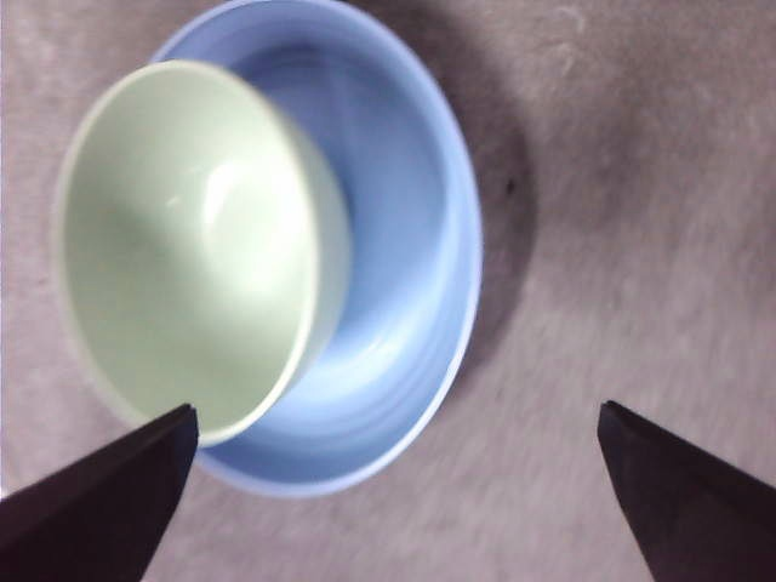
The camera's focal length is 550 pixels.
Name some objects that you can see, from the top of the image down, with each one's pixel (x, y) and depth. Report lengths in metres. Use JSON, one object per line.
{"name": "blue bowl", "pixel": [394, 144], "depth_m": 0.220}
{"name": "light green cup", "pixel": [203, 243], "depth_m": 0.263}

